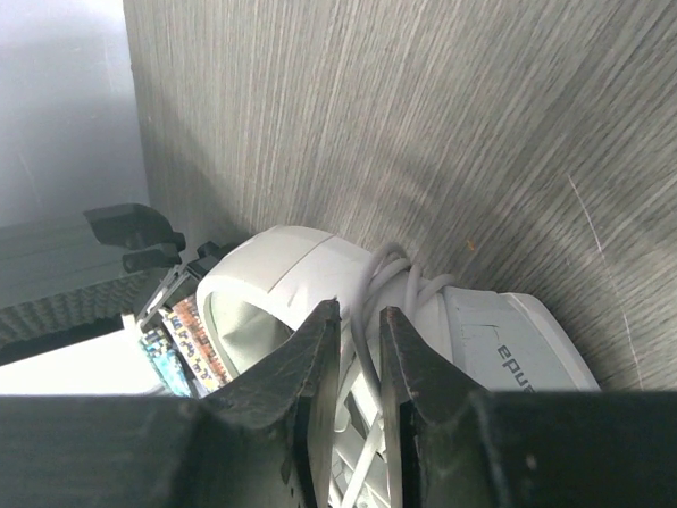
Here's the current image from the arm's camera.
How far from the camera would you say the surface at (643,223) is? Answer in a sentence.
The surface at (643,223) is at a depth of 14.2 cm.
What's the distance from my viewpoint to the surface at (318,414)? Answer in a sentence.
In camera coordinates, the surface at (318,414) has a depth of 9.8 cm.
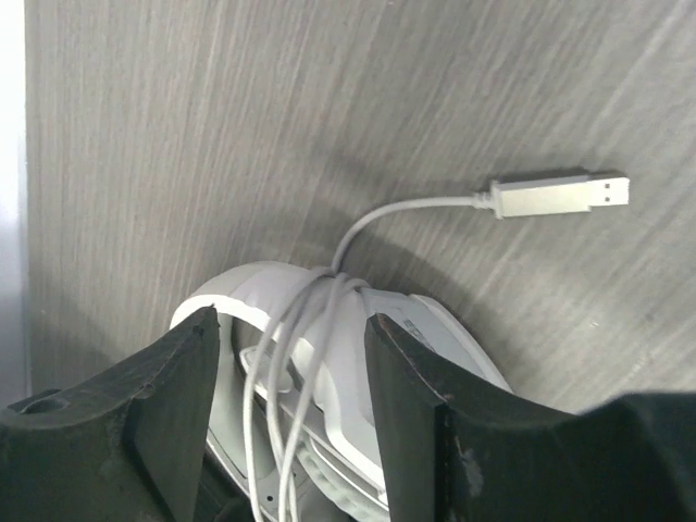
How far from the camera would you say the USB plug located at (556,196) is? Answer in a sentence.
The USB plug located at (556,196) is at a depth of 19.7 cm.
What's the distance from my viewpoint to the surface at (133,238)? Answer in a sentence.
In camera coordinates, the surface at (133,238) has a depth of 31.9 cm.
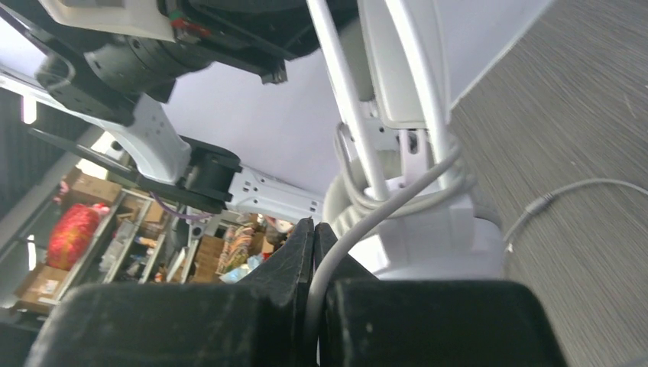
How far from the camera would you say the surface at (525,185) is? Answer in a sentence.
The surface at (525,185) is at a depth of 44.4 cm.
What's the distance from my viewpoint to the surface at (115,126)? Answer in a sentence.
In camera coordinates, the surface at (115,126) has a depth of 34.7 cm.
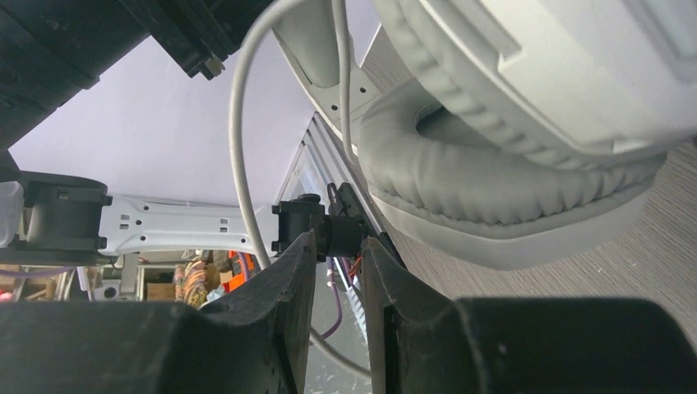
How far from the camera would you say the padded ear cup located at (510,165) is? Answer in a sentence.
The padded ear cup located at (510,165) is at a depth of 10.5 cm.
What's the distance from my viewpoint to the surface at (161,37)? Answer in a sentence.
In camera coordinates, the surface at (161,37) has a depth of 14.8 cm.
